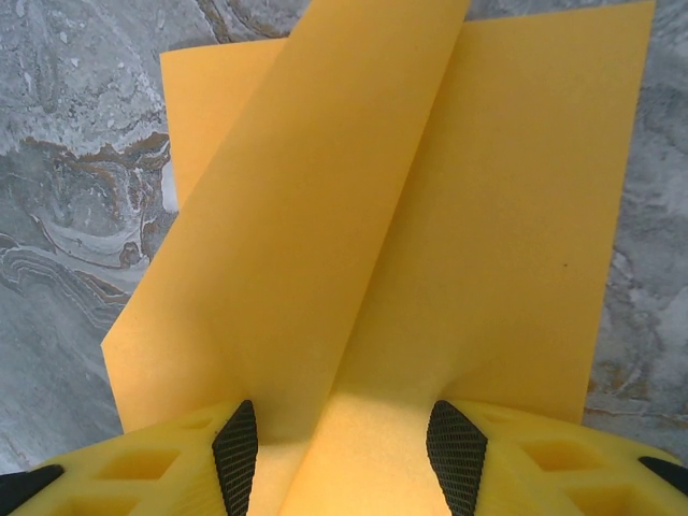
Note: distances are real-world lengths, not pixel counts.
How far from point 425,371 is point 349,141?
4.8 cm

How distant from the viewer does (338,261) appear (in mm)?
83

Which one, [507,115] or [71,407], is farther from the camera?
[71,407]

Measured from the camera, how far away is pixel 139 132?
0.108m

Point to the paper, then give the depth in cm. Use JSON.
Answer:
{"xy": [516, 215], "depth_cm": 7.2}

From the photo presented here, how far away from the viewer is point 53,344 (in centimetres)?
15.1

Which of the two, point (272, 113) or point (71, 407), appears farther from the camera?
point (71, 407)

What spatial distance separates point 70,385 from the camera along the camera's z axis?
0.501 feet

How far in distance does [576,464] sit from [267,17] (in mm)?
101

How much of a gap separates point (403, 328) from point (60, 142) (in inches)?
4.44

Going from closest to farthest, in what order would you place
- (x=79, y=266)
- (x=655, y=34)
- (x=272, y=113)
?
(x=655, y=34), (x=272, y=113), (x=79, y=266)

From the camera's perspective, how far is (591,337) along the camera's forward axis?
7.4 cm

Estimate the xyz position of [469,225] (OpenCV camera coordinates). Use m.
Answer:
(0.022, -0.006, 0.075)

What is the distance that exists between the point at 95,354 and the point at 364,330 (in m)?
0.105

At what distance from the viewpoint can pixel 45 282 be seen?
0.469 ft

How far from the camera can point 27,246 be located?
0.142m

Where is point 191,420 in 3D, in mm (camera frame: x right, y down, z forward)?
(-29, 31, 80)

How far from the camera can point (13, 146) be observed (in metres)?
0.132
